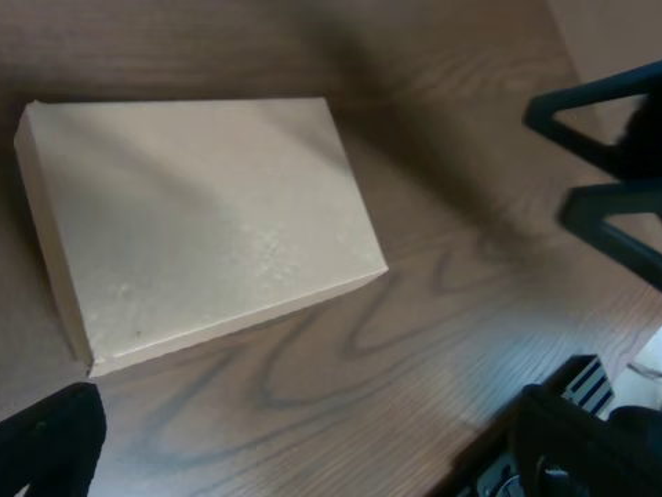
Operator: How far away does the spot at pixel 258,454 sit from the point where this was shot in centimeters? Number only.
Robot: 34.2
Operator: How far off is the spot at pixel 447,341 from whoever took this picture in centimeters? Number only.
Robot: 48.7
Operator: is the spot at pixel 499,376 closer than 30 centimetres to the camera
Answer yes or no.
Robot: no
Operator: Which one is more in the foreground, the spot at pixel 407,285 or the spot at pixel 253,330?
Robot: spot at pixel 253,330
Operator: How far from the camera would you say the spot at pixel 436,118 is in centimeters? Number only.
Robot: 57.4
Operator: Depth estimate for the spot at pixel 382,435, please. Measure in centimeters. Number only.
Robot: 41.1
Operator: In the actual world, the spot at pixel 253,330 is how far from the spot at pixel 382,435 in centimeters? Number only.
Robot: 15.9
